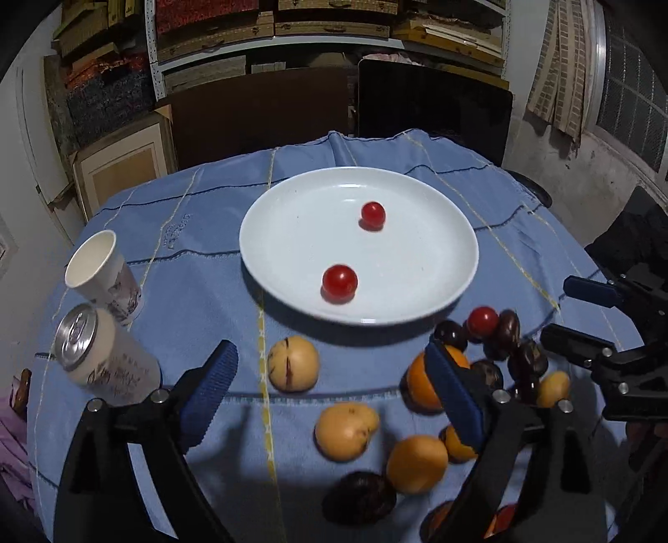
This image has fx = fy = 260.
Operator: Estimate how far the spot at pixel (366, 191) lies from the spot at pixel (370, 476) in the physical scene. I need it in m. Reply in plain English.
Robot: Just about 0.329 meters.
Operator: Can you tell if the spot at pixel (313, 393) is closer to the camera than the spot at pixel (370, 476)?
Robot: no
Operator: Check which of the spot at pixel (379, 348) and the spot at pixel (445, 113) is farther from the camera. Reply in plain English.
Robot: The spot at pixel (445, 113) is the more distant one.
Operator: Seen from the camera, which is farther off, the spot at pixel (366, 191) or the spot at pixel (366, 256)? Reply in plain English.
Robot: The more distant is the spot at pixel (366, 191).
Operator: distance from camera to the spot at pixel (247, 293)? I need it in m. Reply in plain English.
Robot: I'd say 0.243 meters.
